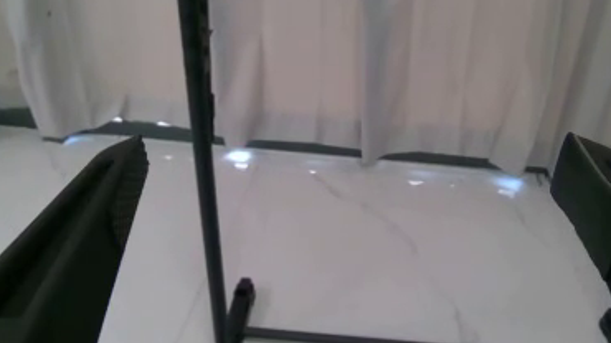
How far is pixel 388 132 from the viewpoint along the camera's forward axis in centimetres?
153.3

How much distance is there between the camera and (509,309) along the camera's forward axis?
3.547 ft

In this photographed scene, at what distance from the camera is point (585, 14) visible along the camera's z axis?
1.27 m

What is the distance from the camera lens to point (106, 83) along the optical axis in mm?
1621

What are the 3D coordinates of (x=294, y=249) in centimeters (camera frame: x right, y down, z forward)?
(-2.3, 17.9, 122.8)

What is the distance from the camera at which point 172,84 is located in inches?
61.60

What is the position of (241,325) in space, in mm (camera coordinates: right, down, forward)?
(-117, 288, 1004)

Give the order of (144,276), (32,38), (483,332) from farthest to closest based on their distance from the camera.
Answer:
1. (32,38)
2. (144,276)
3. (483,332)

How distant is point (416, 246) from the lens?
1248mm

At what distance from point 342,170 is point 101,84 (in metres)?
0.78

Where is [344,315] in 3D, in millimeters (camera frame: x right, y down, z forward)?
(78, 284, 1056)

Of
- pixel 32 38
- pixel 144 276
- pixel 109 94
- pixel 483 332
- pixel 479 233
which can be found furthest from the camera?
pixel 109 94

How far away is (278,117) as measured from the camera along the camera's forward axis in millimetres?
1583

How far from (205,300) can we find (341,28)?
0.78 m

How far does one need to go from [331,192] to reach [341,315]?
43.8 cm

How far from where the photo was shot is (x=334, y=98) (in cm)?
152.5

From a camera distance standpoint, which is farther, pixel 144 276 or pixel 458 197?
pixel 458 197

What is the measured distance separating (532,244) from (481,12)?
59.3 cm

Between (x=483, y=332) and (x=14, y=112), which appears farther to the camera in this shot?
(x=14, y=112)

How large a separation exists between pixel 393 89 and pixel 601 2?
1.759ft

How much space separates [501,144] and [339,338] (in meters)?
0.78

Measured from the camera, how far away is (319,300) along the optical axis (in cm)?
109.1
